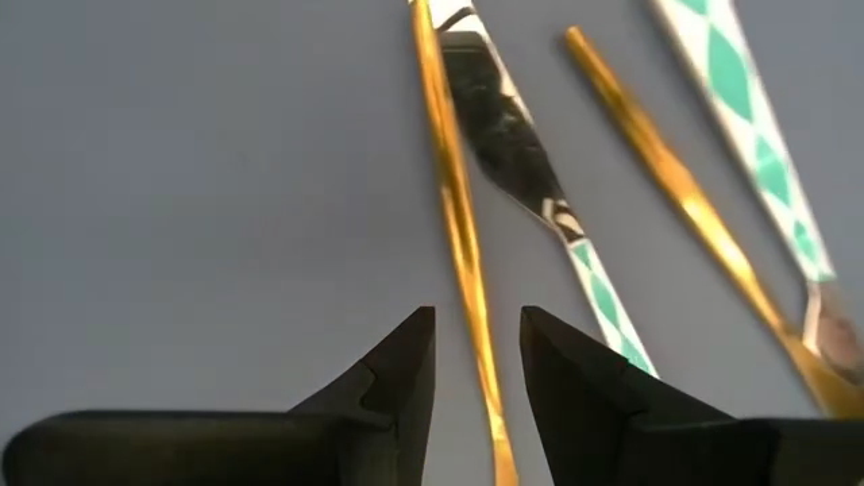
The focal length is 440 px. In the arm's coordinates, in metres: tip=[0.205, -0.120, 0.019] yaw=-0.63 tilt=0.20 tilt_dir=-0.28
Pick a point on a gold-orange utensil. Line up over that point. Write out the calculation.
Gold-orange utensil: at (452, 203)
Going straight down, the gripper lands at: (447, 276)
Offset right in the picture ≈ 0.001 m
Offset up in the picture ≈ 0.024 m
Picture right, in the arm's axes = (cos(yaw), sin(yaw)) = (cos(-0.63), sin(-0.63)) = (0.808, -0.589)
Picture up, in the arm's axes = (-sin(yaw), cos(yaw)) = (0.589, 0.808)
Move = offset right * picture right + offset up * picture up = 0.001 * (0.808, -0.589) + 0.024 * (0.589, 0.808) = (0.015, 0.019) m
Target = tip + move = (0.205, -0.120) + (0.015, 0.019) = (0.220, -0.101) m
Length of the move = sqrt(0.015^2 + 0.019^2) = 0.024 m
Lined up already (within 0.02 m)? 0.024 >= 0.02, so no
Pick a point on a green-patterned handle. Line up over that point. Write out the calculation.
Green-patterned handle: at (605, 294)
Going straight down, the gripper lands at: (447, 276)
Offset right in the picture ≈ 0.055 m
Offset up in the picture ≈ -0.009 m
Picture right, in the arm's axes = (cos(yaw), sin(yaw)) = (cos(-0.63), sin(-0.63)) = (0.808, -0.589)
Picture up, in the arm's axes = (-sin(yaw), cos(yaw)) = (0.589, 0.808)
Move = offset right * picture right + offset up * picture up = 0.055 * (0.808, -0.589) + (-0.009) * (0.589, 0.808) = (0.039, -0.040) m
Target = tip + move = (0.205, -0.120) + (0.039, -0.040) = (0.244, -0.160) m
Length of the move = sqrt(0.039^2 + (-0.040)^2) = 0.056 m
Lined up already (within 0.02 m)? 0.056 >= 0.02, so no
